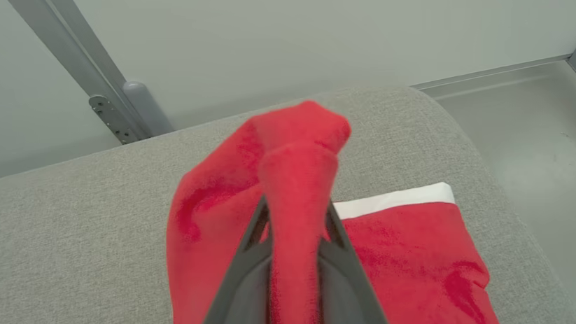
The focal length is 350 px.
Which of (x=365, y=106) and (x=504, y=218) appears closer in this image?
(x=504, y=218)

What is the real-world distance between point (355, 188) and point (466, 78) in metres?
0.610

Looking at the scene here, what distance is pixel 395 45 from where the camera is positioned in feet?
2.207

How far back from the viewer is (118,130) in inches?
27.41

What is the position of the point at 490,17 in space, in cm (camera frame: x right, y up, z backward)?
(39.0, 27.8, -66.9)

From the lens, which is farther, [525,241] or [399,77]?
[399,77]

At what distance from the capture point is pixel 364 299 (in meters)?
0.066

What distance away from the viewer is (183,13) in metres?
0.537

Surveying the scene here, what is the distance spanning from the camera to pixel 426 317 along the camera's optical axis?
0.236m

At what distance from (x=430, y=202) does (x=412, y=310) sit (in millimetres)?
82

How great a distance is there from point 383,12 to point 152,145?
0.456 m

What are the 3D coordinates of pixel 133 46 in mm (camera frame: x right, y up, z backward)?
(-253, 189, -563)

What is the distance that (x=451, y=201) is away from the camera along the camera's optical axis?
0.929ft

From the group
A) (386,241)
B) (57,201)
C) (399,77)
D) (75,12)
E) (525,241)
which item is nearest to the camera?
(386,241)

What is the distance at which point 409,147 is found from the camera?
36.2 centimetres

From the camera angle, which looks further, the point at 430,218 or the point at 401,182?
the point at 401,182

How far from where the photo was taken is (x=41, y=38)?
50.9 cm

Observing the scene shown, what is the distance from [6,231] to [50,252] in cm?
6.7

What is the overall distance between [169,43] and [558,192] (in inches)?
29.06

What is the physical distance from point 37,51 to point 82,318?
444 millimetres

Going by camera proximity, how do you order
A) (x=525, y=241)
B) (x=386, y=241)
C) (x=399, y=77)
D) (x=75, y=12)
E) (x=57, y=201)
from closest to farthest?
1. (x=386, y=241)
2. (x=525, y=241)
3. (x=57, y=201)
4. (x=75, y=12)
5. (x=399, y=77)

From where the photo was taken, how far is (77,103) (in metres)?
0.617

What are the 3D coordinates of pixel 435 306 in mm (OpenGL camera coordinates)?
(104, -102, -242)
